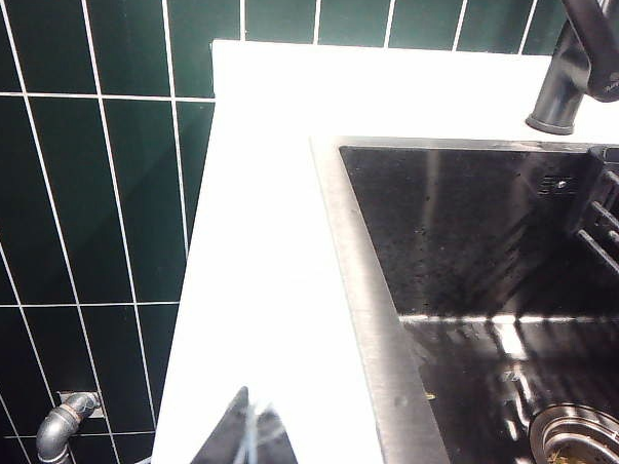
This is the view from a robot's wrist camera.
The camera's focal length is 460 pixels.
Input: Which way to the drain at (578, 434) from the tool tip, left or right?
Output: Right
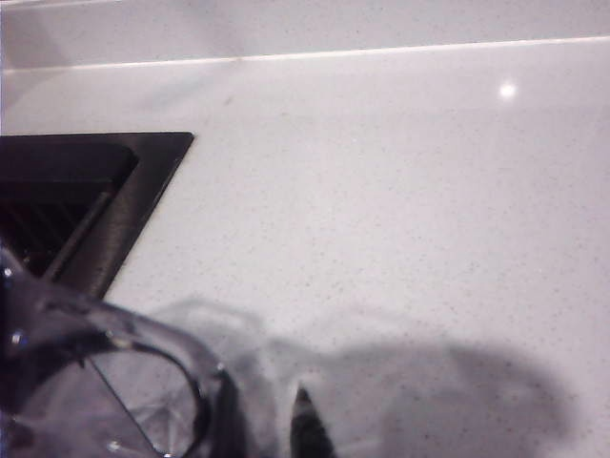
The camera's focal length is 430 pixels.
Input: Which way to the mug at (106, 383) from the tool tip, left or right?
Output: Left
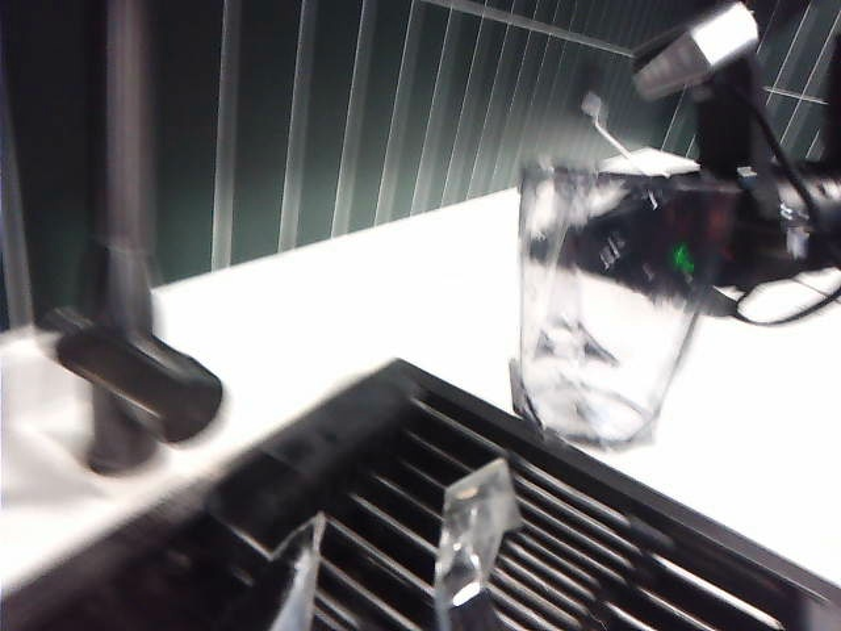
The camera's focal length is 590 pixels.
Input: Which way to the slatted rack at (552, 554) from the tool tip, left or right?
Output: Right
